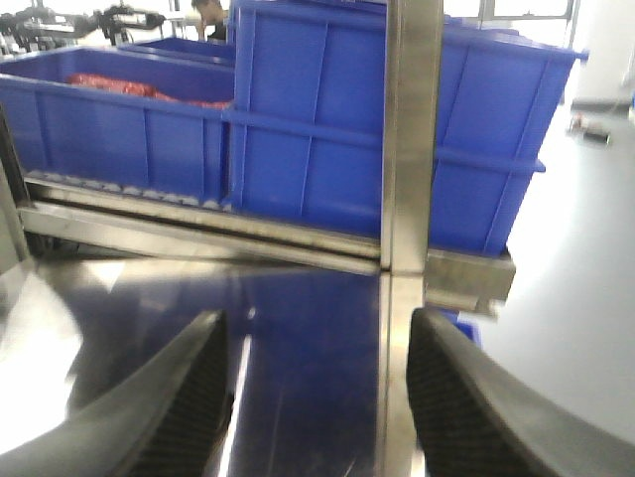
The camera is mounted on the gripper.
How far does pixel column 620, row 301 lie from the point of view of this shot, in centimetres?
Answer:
186.1
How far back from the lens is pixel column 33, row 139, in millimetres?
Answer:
890
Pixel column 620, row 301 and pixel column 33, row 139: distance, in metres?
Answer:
1.959
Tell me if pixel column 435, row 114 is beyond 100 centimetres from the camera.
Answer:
No
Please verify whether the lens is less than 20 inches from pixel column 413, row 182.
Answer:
No
